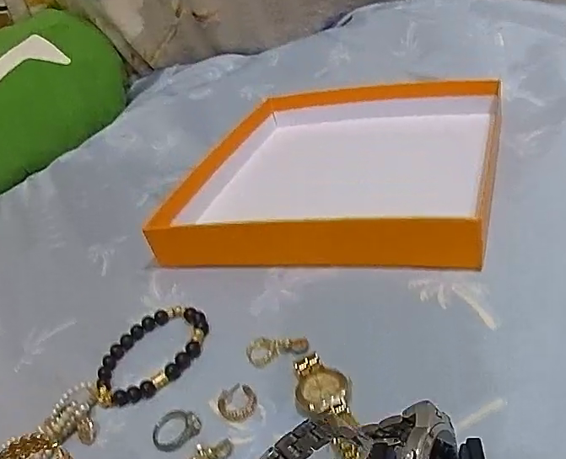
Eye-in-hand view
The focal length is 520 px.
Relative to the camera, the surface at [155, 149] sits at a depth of 53.0 cm.
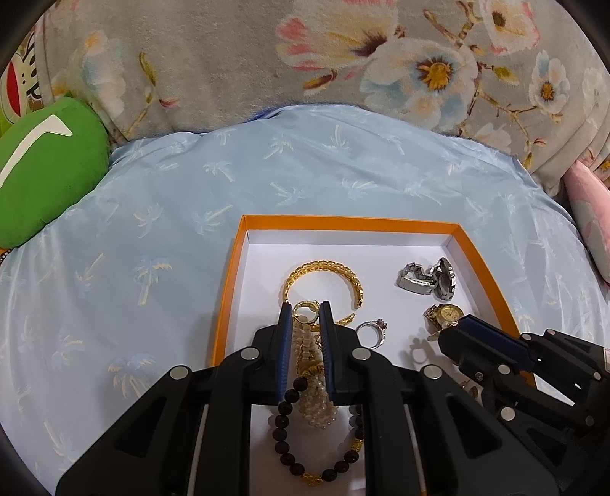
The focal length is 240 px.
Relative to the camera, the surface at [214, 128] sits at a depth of 35.4 cm.
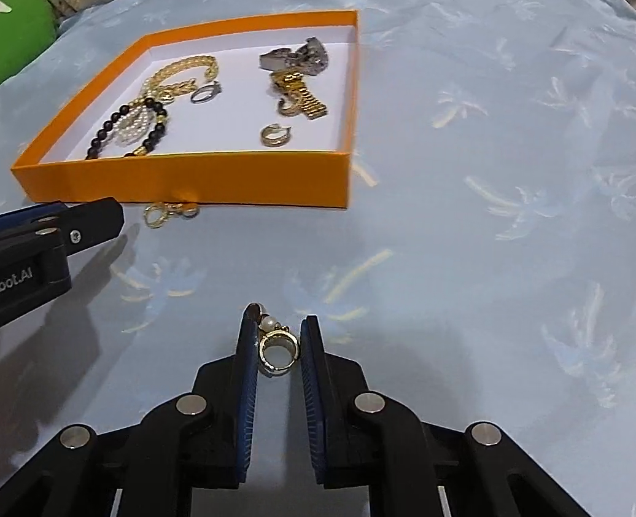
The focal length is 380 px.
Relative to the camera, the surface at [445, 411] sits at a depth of 11.5 cm.
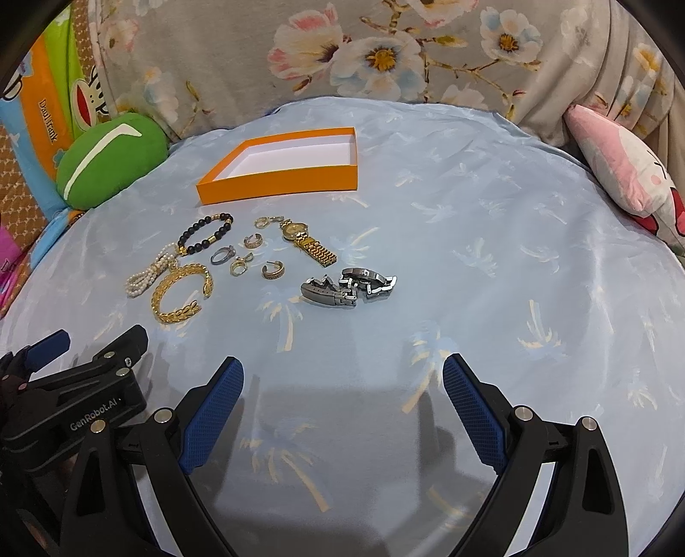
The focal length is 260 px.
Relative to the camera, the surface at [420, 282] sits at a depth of 18.7 cm.
